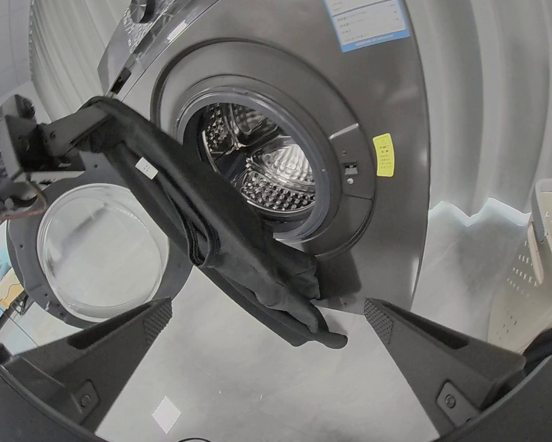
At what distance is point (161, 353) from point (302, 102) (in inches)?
35.85

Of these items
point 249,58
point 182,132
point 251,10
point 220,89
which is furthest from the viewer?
point 182,132

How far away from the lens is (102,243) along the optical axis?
0.360 metres

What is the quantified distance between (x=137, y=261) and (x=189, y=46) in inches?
17.20

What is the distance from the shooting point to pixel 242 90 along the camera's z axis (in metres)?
0.237

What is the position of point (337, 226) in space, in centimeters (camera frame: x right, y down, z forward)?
(10.4, 1.0, 34.3)

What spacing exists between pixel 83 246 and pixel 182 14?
0.471 m

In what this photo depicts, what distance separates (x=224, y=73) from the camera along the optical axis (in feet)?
0.758

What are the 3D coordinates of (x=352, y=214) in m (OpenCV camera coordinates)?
(0.118, -0.008, 0.310)

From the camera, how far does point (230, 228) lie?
18.0cm

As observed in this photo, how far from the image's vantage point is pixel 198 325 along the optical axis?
708mm

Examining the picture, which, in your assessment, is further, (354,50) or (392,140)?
(392,140)

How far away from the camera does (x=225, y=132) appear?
64.6 cm

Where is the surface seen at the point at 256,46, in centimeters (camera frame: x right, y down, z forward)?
(-1.9, -19.8, 18.4)

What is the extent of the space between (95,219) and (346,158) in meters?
0.486

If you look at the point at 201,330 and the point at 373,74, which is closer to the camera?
the point at 373,74

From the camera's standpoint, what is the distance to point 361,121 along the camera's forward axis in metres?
0.202

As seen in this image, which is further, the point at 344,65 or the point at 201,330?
the point at 201,330

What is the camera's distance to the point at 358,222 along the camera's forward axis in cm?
31.5

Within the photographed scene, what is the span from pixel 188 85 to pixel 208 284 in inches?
30.86

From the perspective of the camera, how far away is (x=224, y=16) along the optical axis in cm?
16.2

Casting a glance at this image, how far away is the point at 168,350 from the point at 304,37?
94.5 cm

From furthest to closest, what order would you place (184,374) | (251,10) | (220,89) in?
(184,374), (220,89), (251,10)
